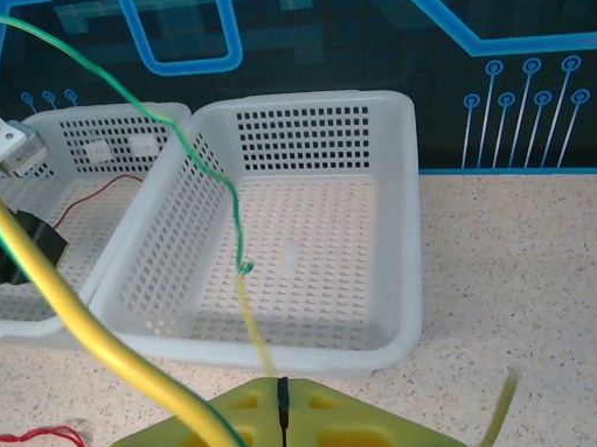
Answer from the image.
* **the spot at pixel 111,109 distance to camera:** 0.605 metres
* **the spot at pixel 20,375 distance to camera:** 0.453 metres
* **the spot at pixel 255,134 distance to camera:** 0.583 metres
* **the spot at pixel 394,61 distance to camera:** 0.513 metres
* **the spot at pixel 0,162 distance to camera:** 0.373 metres
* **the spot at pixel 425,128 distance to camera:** 0.566 metres
